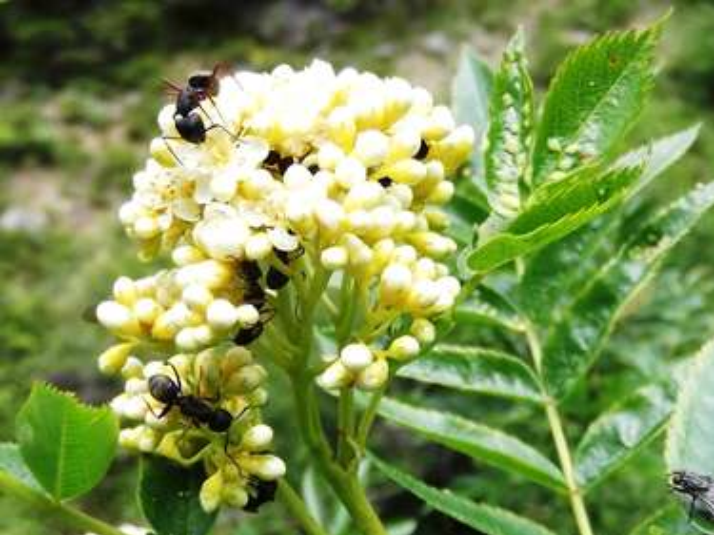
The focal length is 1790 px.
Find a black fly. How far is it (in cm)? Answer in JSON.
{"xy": [707, 494], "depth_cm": 16.6}
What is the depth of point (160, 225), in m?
0.167
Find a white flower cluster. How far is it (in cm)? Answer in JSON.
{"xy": [282, 229], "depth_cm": 15.9}
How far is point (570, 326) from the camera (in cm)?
20.7
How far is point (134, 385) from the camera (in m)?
0.168
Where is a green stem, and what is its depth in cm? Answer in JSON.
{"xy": [579, 516], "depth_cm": 19.1}
